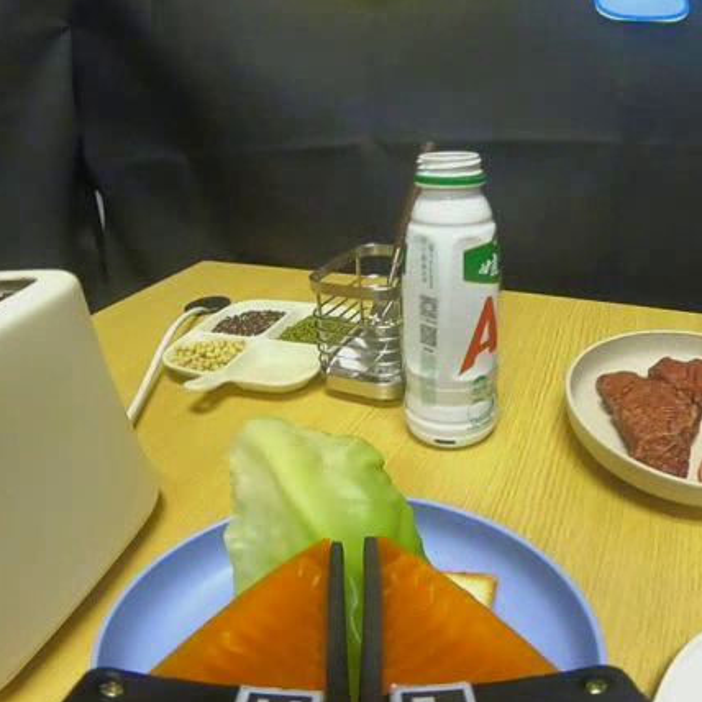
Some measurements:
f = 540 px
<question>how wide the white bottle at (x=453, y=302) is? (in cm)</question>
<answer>About 5.7 cm</answer>
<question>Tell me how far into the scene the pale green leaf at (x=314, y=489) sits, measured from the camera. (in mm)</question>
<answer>About 156 mm</answer>
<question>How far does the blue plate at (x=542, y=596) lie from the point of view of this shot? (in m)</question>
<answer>About 0.205 m</answer>
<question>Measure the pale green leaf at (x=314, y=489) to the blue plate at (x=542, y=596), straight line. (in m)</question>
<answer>About 0.136 m</answer>
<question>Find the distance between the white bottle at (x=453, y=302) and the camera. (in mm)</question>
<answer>About 302 mm</answer>
